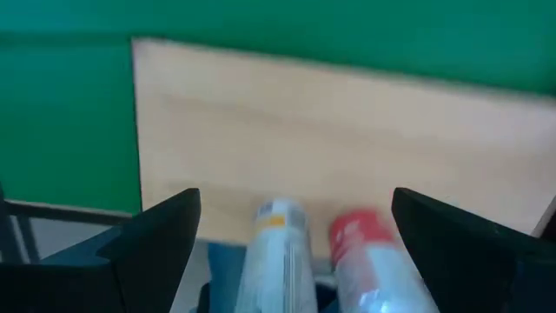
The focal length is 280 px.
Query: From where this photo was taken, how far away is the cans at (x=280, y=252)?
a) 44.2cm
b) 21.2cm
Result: b
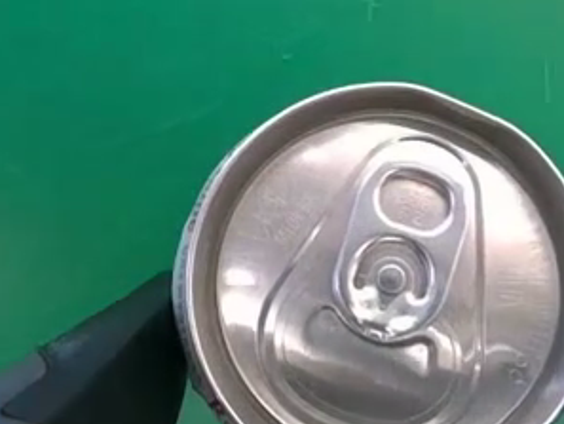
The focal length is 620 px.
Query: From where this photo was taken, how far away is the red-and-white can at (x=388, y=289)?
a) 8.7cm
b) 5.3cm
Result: a
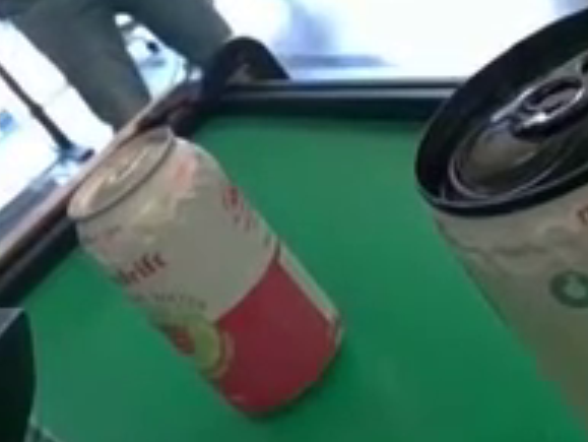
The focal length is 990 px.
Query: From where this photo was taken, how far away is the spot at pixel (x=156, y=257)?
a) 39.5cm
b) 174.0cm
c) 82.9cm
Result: a
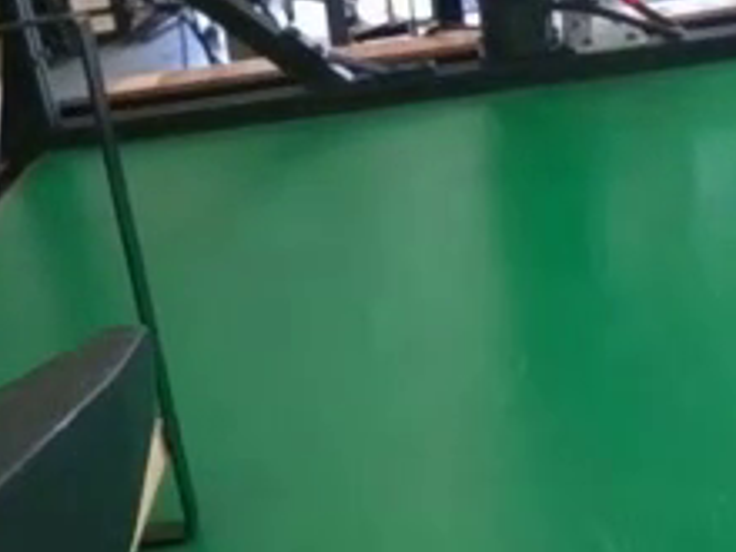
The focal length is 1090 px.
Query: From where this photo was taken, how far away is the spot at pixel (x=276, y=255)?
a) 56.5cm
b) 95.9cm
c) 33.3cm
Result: a
